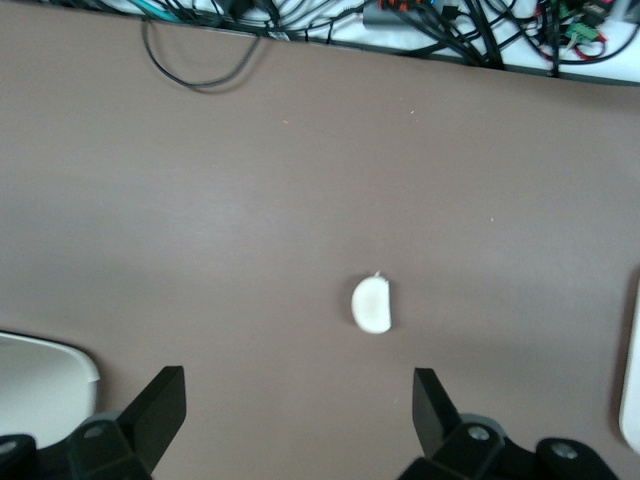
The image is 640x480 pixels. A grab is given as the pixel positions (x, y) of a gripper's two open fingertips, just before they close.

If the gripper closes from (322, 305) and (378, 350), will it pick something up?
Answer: No

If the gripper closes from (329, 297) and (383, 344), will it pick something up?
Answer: No

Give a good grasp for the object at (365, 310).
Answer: [[344, 303], [396, 303]]

